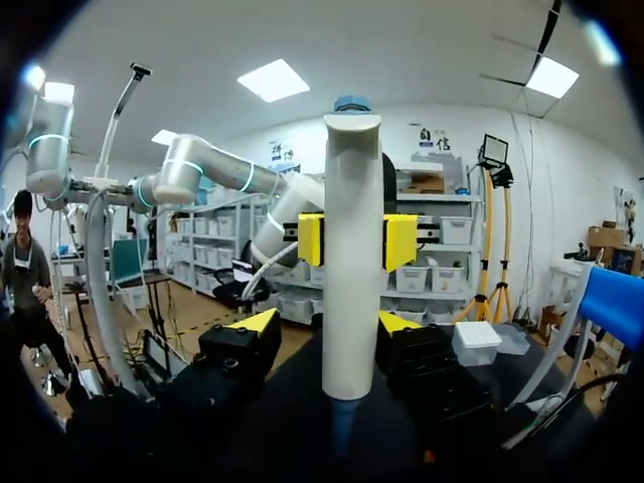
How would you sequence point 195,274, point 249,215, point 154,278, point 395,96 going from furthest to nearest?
point 195,274 > point 249,215 > point 395,96 > point 154,278

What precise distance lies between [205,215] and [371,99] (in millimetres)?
2890

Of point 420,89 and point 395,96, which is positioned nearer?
point 420,89

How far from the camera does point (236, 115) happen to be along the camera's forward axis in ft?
8.14

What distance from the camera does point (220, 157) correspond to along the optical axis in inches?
19.70

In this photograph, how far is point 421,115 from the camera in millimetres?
2060

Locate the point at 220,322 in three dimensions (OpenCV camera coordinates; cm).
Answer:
(-118.0, 98.3, 202.6)

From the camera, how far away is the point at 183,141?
1.376ft

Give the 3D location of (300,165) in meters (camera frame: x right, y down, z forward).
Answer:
(-0.339, -0.908, 2.675)

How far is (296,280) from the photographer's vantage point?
2.09 m

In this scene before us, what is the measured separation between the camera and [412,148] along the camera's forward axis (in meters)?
2.12

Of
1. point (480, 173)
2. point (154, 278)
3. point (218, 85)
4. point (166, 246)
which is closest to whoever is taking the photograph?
point (154, 278)

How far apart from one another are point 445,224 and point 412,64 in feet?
5.06

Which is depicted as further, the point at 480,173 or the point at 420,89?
the point at 420,89

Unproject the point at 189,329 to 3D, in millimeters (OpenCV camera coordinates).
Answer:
(-1438, 999, 1735)

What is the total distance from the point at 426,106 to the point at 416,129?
1.256 ft

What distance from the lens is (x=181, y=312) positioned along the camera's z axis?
6.924ft

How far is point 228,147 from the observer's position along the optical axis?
10.729 ft

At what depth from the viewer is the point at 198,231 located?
9.185 feet

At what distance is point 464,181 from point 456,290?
1173 mm

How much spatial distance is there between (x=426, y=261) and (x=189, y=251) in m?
3.32

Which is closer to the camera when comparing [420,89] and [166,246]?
[420,89]

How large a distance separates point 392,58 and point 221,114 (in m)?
2.32
